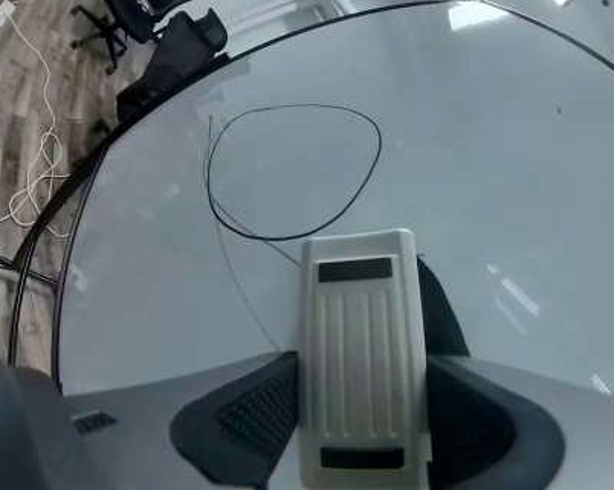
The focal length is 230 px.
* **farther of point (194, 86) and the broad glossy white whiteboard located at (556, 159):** point (194, 86)
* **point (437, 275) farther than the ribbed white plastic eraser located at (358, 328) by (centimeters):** 2.0
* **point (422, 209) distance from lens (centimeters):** 12.4
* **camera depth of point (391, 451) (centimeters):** 6.3
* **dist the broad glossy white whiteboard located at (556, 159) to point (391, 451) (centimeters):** 20.6
